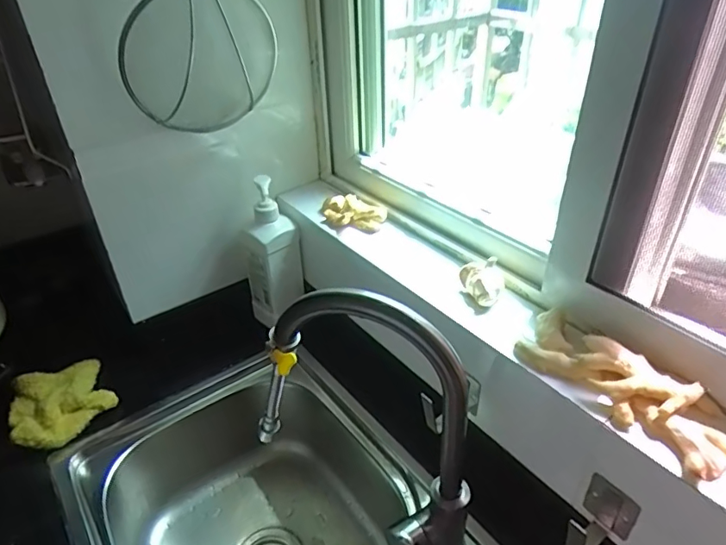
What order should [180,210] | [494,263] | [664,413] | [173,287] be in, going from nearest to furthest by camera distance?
[664,413] → [494,263] → [180,210] → [173,287]

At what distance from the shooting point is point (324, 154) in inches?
37.19

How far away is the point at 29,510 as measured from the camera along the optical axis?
697 mm

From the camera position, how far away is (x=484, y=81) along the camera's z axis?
3.978 feet

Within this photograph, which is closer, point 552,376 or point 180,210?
point 552,376

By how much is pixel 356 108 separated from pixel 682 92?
0.54 m

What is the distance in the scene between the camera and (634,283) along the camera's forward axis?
561 mm

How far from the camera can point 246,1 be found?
0.72 m

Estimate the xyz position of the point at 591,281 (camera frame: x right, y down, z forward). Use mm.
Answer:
(251, 10, 568)

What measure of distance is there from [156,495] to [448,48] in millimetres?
1034

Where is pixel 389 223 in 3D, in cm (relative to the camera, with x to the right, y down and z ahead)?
(4.1, -7.7, 81.5)

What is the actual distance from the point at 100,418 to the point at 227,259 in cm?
37.9

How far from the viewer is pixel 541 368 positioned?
0.55 meters

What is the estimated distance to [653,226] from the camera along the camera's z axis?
52.2cm

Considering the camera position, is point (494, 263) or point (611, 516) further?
point (494, 263)

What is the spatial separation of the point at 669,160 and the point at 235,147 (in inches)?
25.18

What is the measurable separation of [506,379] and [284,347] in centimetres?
31.8

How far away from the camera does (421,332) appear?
18.78 inches

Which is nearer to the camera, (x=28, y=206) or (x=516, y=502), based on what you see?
(x=516, y=502)

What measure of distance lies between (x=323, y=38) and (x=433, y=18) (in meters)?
0.41

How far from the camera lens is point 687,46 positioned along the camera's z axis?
0.42m

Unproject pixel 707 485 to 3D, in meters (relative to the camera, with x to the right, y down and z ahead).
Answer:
(0.294, 0.182, 0.442)

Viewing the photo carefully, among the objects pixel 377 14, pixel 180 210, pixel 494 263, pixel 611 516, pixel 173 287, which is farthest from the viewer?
pixel 173 287
